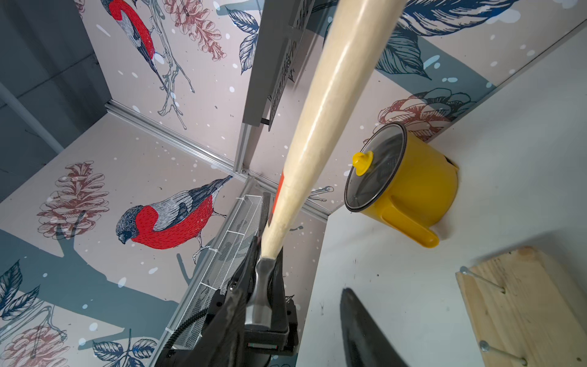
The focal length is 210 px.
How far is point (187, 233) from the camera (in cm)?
70.9
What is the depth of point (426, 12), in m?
0.348
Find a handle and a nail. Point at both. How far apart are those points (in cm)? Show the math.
Handle: pixel (396, 217), depth ~ 30.5 cm
Nail: pixel (463, 269), depth ~ 22.9 cm
Offset in the image plane ~ 5.5 cm
Depth offset = 30.5 - 22.9 = 7.6 cm
Distance = sqrt(offset in the image plane**2 + depth offset**2) = sqrt(5.5**2 + 7.6**2) = 9.4 cm
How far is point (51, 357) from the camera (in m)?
0.500
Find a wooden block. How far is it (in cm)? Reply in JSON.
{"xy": [526, 321], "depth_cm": 17.9}
